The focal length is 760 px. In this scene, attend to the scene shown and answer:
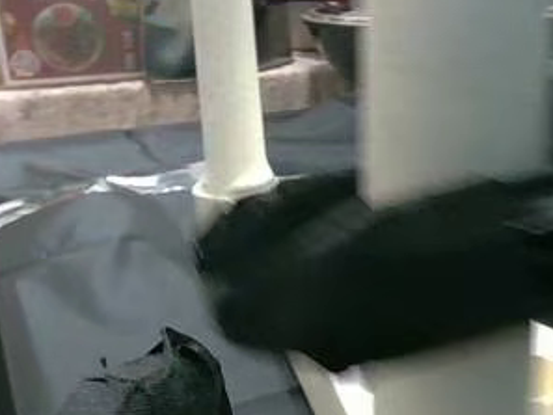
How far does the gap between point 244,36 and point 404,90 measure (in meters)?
0.35

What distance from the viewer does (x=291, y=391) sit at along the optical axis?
1.063 ft

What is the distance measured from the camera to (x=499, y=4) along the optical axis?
0.13 m

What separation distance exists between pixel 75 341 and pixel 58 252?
0.13 meters

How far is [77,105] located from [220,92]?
716mm

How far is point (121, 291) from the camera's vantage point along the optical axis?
44.0 cm

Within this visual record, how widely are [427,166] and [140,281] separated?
330mm

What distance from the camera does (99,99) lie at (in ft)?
3.78

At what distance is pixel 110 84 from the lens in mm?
1167

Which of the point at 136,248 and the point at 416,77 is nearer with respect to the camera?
the point at 416,77

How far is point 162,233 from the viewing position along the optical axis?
521mm

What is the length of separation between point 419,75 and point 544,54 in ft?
0.08

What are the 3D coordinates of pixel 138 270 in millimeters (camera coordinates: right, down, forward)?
(-80, 38, 467)

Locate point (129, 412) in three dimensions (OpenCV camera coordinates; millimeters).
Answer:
(-15, 21, 78)

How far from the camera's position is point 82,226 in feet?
1.79

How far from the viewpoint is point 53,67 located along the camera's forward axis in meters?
1.16

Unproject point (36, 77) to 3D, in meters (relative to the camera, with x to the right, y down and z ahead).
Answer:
(-0.327, -0.178, 1.157)

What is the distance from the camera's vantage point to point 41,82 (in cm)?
115.7

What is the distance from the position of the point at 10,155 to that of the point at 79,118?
0.39 meters
